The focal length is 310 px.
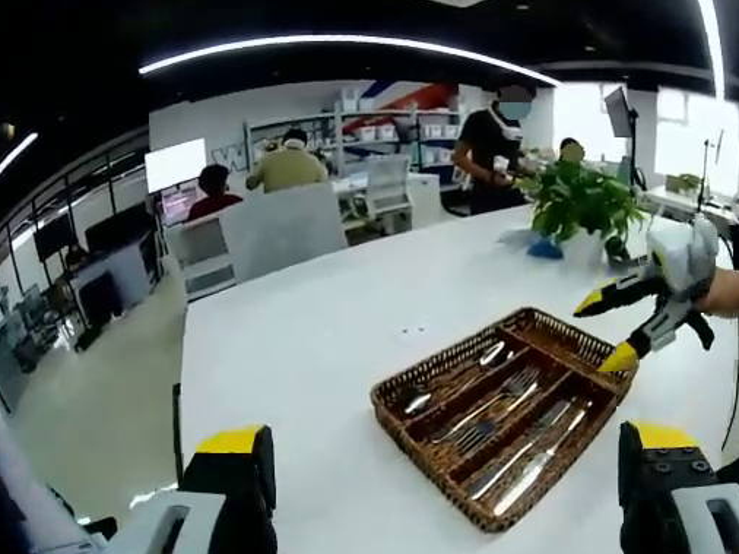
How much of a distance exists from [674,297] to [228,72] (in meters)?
5.241

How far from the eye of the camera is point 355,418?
0.417 metres

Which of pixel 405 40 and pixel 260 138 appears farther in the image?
pixel 260 138

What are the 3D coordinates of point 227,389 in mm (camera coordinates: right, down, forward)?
(-277, 199, 509)

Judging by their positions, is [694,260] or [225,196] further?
[225,196]

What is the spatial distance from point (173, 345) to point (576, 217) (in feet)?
9.345

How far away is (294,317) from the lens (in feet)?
2.365

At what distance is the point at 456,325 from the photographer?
0.595 metres

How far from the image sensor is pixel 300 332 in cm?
65.7

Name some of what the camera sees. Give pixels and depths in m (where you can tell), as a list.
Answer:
- white table (319, 363): 0.549 m
- potted plant (581, 202): 0.643 m
- brown wicker basket (395, 414)

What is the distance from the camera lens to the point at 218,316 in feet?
2.586

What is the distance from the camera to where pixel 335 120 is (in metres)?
4.725

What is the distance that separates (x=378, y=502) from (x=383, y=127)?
18.077 ft

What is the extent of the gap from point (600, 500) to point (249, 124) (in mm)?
5430

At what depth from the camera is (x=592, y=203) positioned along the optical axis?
24.56 inches

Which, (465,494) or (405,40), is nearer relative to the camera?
(465,494)

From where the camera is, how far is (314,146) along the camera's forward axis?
16.010 feet

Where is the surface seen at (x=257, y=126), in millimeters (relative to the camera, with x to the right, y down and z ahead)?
(-1911, -2403, 4350)
